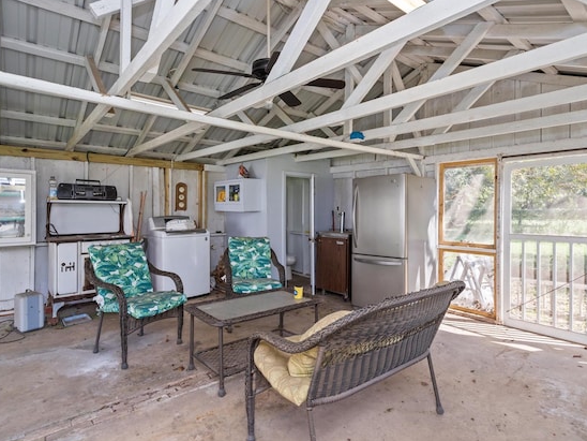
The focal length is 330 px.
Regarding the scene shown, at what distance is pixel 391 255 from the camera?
434 centimetres

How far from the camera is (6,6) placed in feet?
8.32

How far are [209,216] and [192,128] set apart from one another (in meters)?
2.98

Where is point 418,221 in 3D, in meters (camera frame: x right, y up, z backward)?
(1.64, -0.01, -4.47)

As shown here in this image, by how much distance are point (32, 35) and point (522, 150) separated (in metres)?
5.10

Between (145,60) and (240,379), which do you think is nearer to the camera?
(145,60)

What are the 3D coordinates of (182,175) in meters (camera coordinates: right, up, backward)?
(-1.98, 0.80, -5.87)

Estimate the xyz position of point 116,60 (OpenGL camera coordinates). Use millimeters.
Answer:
(-1784, 1604, -3277)

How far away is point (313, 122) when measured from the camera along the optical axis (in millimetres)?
3258

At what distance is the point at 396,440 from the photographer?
2.03 metres

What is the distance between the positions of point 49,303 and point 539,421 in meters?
4.95

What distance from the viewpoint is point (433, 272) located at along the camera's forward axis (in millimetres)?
4697

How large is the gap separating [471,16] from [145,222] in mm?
5038

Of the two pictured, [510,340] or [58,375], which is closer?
[58,375]

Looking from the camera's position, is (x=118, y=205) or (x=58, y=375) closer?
(x=58, y=375)

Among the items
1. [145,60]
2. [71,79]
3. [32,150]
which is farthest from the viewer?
[32,150]

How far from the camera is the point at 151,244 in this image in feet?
16.4

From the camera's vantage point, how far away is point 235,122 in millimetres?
3121

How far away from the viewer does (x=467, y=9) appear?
153 centimetres

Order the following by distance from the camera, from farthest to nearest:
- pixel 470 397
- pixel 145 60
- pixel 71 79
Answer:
pixel 71 79
pixel 470 397
pixel 145 60

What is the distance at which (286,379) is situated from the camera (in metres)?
1.82

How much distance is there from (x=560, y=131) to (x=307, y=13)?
321 centimetres

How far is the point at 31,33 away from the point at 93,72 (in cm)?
59
